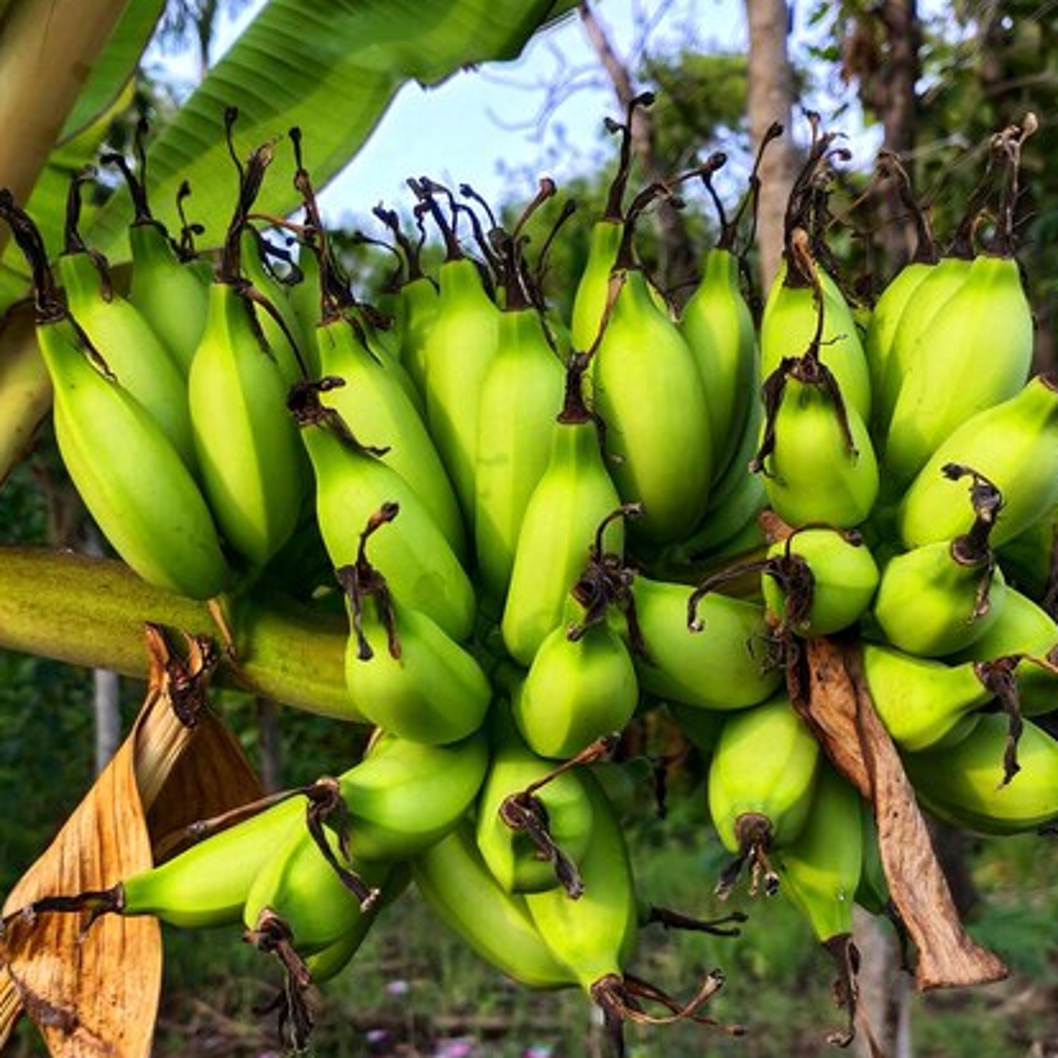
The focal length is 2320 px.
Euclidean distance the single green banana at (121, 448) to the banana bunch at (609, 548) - 0.178 metres.
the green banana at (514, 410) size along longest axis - 0.155 metres.
